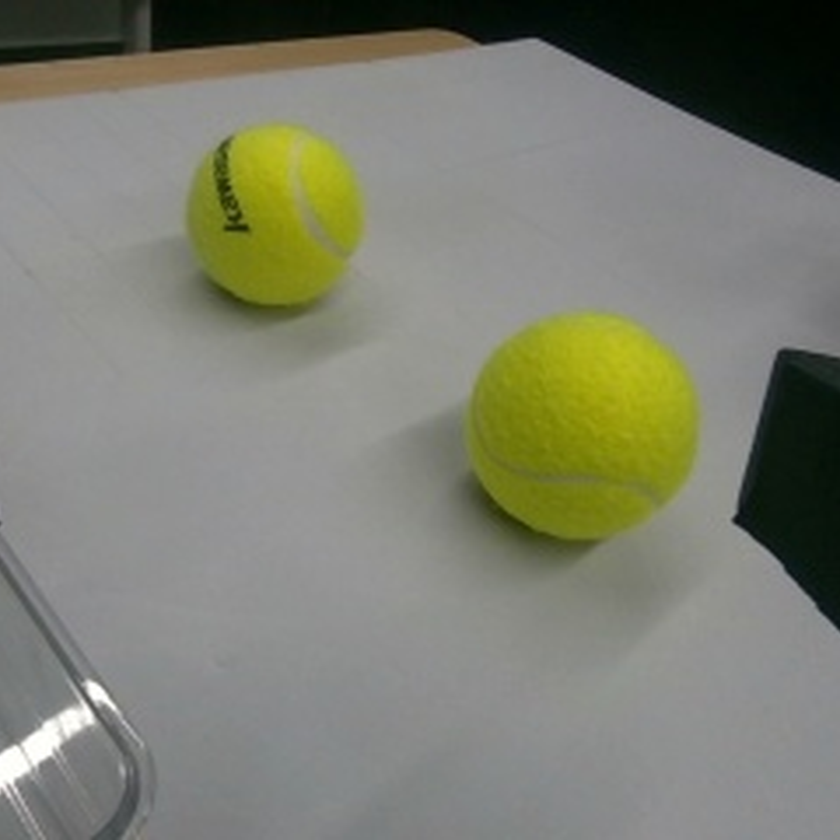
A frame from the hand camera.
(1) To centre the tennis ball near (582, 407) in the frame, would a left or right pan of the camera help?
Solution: right
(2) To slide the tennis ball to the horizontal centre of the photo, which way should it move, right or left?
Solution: left
